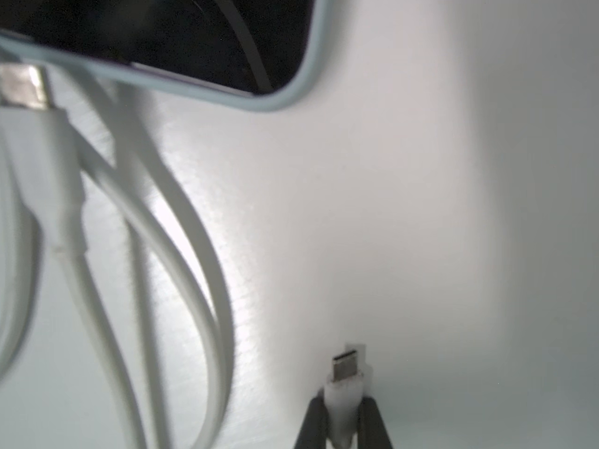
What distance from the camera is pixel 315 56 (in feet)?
0.222

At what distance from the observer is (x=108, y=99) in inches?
3.06

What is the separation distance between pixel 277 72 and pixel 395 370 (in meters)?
0.081

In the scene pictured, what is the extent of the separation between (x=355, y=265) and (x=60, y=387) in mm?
91

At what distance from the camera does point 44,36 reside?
0.234 feet

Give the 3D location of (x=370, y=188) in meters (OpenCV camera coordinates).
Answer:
(0.018, -0.008, 0.078)

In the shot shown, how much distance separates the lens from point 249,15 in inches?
2.62

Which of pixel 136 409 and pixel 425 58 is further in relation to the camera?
pixel 136 409

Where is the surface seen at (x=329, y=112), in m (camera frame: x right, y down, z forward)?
(0.007, -0.025, 0.074)

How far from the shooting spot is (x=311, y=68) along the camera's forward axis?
6.9 centimetres

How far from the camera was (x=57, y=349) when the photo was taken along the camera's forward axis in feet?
0.315

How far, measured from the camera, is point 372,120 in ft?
0.241

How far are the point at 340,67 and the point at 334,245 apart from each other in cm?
4.0

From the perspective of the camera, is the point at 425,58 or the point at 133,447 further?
the point at 133,447

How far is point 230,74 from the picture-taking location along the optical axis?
0.068 m

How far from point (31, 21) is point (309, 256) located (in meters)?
0.073

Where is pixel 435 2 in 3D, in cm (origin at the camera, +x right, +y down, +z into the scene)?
(3.0, -4.6, 6.7)

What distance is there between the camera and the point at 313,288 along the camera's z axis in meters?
0.086

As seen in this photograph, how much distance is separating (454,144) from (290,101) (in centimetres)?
4.0

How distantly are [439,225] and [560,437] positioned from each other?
8.1 cm

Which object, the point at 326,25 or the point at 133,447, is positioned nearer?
the point at 326,25
